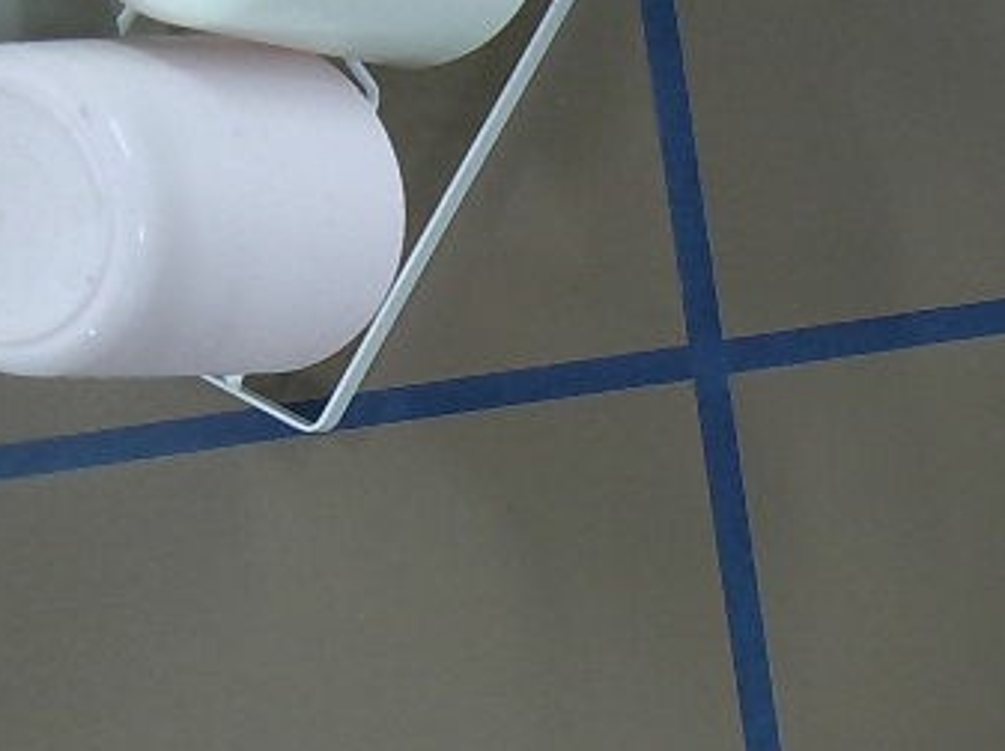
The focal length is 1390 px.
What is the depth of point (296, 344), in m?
0.293
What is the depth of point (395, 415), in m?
0.399
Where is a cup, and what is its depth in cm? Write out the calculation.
Pixel: (96, 207)
Opposite edges: (138, 40), (138, 374)
Size in pixels = 374 - 40 = 334 px
Actual size ~ 6.1 cm
Distance from the camera = focal length * actual size / size in pixels = 1390 * 6.1 / 334 = 25.4 cm
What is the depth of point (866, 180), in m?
0.395
